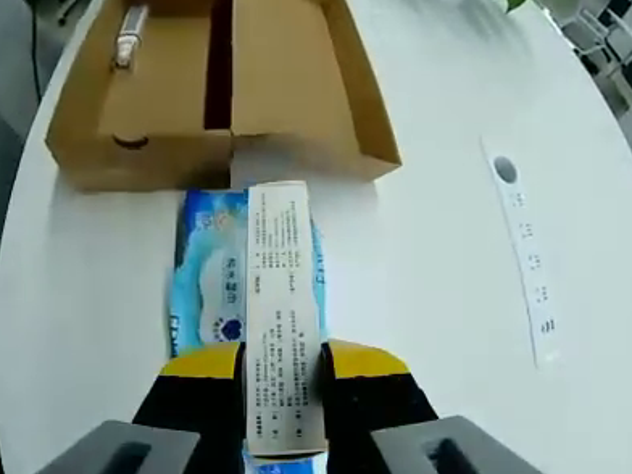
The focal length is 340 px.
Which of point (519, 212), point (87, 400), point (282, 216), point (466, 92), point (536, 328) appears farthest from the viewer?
point (466, 92)

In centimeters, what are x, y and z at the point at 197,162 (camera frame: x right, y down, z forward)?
(-9.4, -5.9, 25.3)

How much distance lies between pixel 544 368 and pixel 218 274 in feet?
1.234

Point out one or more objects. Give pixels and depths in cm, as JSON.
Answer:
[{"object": "table", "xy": [444, 216], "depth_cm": 35.0}, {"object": "shoe box", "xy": [202, 79], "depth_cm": 34.1}, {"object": "blue packet", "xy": [210, 291], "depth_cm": 23.4}]

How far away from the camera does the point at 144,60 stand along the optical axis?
33.4 cm

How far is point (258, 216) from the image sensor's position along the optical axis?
0.451ft

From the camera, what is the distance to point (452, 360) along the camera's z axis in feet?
0.980

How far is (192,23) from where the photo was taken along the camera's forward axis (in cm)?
37.1

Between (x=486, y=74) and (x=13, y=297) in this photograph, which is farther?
(x=486, y=74)

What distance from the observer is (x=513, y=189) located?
391 millimetres

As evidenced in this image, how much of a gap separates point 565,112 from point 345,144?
52.3 centimetres

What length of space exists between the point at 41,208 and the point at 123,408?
0.681 feet

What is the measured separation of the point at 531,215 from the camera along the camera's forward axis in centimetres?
38.4

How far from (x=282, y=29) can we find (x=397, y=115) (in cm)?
17.0

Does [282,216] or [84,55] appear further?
[84,55]

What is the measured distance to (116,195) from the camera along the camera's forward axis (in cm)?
28.1

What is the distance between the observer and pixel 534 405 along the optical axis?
298mm

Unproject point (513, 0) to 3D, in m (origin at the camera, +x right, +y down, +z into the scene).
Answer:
(0.381, -0.412, 0.433)
